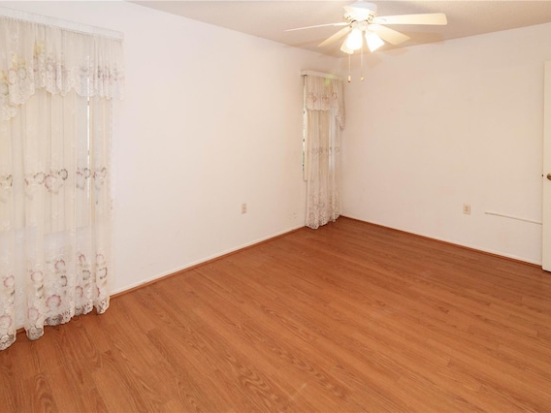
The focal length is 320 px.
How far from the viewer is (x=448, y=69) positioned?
12.4 ft

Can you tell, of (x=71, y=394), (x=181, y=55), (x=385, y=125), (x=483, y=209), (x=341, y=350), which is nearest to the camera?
(x=71, y=394)

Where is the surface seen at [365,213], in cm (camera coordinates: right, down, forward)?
(136, 11, 488)

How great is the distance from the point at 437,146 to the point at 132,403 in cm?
402

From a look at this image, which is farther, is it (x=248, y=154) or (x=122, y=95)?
(x=248, y=154)

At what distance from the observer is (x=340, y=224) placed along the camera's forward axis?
480 centimetres

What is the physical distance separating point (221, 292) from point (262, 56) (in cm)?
264

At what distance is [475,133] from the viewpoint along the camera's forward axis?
3.66m

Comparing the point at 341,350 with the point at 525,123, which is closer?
the point at 341,350

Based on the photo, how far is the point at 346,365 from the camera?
6.43 ft

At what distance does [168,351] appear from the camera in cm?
208

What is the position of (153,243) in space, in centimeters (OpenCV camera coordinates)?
(-114, 35, 300)

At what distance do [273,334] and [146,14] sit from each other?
2760 millimetres

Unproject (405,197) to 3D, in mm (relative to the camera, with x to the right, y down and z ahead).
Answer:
(1784, -126, 4391)

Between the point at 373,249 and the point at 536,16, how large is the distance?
106 inches

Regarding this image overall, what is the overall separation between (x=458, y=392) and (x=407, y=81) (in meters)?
3.61

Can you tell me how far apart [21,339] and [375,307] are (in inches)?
101

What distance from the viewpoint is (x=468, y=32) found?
339cm

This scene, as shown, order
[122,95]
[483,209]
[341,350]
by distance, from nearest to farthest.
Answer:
[341,350] < [122,95] < [483,209]

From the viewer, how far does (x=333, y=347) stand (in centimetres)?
213

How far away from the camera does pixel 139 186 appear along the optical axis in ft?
9.23

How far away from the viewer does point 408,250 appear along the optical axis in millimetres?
3823

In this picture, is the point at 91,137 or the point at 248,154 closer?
the point at 91,137
